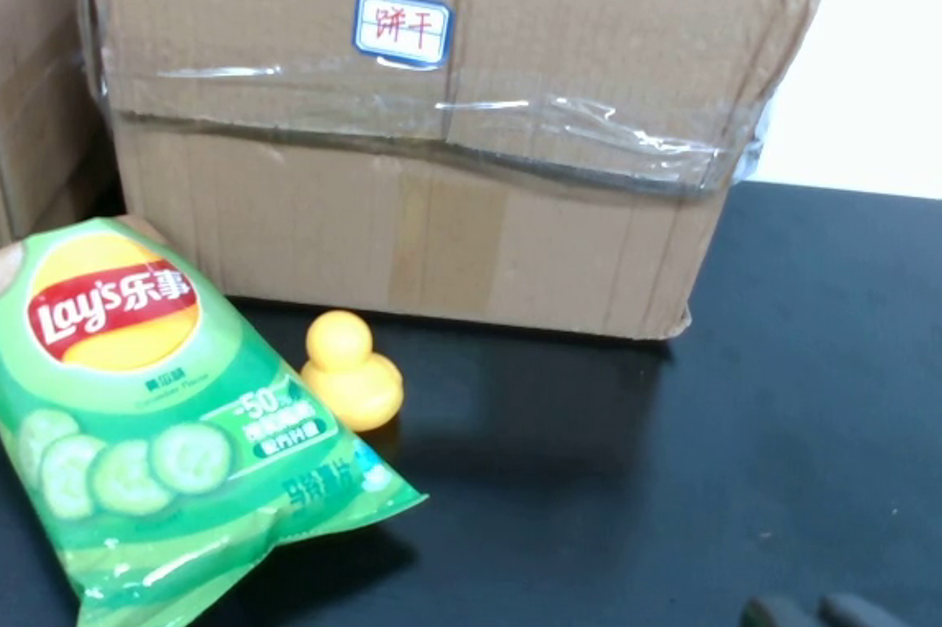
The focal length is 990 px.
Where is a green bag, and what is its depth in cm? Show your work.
Pixel: (174, 453)
Opposite edges: (51, 232), (245, 573)
Apparent size = sqrt((245 - 51)^2 + (573 - 232)^2) = 392 px
Physical size: about 15.7 cm
Depth = focal length * physical size / apparent size = 990 * 15.7 / 392 = 39.7 cm
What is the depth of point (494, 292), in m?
0.496
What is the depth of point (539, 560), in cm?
40.3
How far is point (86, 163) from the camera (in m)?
0.528
